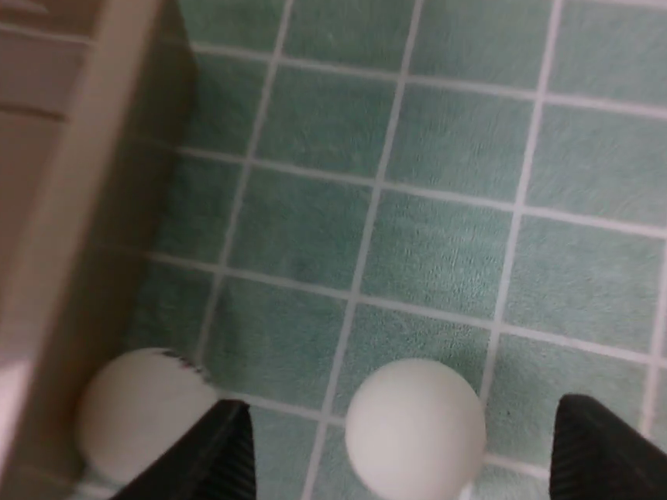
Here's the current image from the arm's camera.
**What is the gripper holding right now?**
Nothing

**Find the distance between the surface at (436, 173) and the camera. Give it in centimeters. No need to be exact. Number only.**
23

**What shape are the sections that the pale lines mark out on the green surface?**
Rectangles

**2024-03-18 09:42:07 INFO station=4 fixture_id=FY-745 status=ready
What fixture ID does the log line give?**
FY-745

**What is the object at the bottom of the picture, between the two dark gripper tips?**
It is a whitish, round object that looks like a ball.

